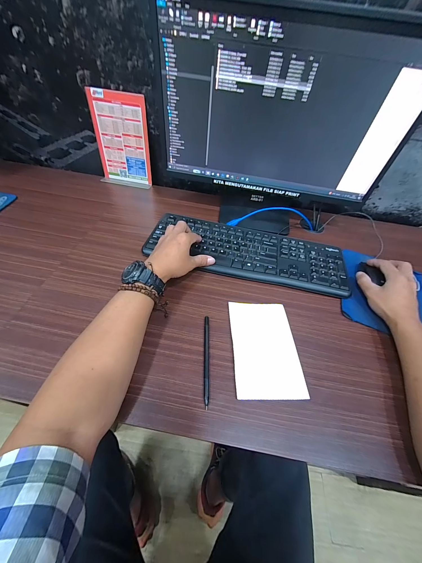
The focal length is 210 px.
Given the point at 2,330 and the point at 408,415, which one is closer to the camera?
the point at 408,415

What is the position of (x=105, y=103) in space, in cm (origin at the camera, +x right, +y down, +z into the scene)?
(-27.1, -45.7, 54.0)

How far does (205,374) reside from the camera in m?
0.310

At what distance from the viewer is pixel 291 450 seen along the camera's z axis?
269 mm

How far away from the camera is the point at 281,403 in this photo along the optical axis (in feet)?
0.979

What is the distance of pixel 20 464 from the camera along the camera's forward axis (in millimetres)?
180

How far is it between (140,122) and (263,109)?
0.331 m

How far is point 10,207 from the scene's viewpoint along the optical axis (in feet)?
1.741

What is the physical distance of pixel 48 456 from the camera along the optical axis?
189 mm

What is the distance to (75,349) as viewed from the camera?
254 mm

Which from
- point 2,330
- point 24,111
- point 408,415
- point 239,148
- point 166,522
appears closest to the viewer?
point 408,415

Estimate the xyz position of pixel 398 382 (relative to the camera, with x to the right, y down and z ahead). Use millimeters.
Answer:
(290, 156, 325)

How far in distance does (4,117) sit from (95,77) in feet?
1.135

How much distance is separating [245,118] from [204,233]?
0.247m

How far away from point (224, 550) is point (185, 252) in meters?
0.575

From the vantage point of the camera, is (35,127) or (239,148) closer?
(239,148)

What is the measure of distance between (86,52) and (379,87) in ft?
2.017

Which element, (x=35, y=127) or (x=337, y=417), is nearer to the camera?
(x=337, y=417)

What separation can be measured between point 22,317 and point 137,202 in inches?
15.62

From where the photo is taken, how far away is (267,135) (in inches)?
17.71

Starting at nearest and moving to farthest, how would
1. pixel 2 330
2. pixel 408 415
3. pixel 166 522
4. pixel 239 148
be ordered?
pixel 408 415 < pixel 2 330 < pixel 239 148 < pixel 166 522

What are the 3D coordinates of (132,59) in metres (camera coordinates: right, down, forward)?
(-0.177, -0.500, 0.473)

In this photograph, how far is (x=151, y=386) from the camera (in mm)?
301
